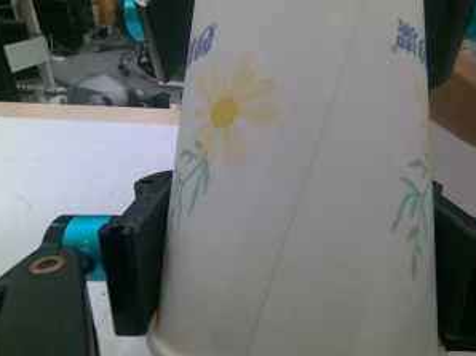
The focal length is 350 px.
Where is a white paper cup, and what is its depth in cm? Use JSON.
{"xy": [297, 208], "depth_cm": 6.5}
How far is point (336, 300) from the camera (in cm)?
6.4
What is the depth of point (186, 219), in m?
0.075
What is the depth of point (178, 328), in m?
0.072
